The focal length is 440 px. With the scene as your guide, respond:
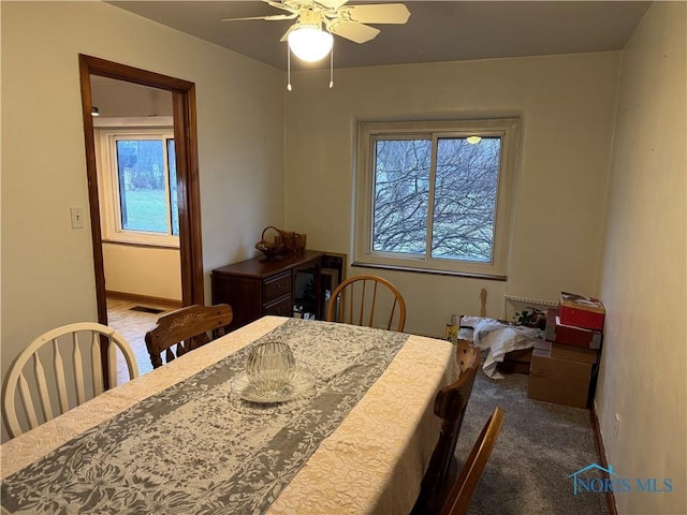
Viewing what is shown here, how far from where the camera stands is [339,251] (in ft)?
13.3

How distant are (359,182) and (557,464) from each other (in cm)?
266

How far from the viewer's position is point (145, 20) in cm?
256

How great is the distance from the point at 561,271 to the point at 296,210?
92.0 inches

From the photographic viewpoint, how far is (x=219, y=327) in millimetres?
2037

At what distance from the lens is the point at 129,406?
1321mm

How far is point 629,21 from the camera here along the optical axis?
2447 mm

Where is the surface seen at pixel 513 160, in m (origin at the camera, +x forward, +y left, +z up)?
(3.54, -1.38, 0.79)

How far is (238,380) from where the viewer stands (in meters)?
1.51

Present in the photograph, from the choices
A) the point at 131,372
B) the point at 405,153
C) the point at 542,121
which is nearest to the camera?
the point at 131,372

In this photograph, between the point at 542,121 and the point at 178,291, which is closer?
the point at 542,121

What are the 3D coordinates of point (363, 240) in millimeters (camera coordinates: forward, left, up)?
(4109, -186, 156)

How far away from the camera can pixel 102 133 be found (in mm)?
4746

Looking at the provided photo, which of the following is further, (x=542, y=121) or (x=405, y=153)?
(x=405, y=153)

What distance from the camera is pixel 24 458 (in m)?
1.07

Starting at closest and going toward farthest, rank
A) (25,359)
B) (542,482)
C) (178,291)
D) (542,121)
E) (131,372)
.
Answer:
(25,359), (131,372), (542,482), (542,121), (178,291)

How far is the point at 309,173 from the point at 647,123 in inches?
104

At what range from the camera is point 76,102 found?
2246mm

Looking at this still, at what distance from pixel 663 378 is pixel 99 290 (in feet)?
8.61

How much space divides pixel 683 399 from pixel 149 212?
4.88m

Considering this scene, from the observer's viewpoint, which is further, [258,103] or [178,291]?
[178,291]

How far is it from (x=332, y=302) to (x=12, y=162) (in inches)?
65.9

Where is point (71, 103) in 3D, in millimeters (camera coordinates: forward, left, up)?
(2223, 1382, 782)
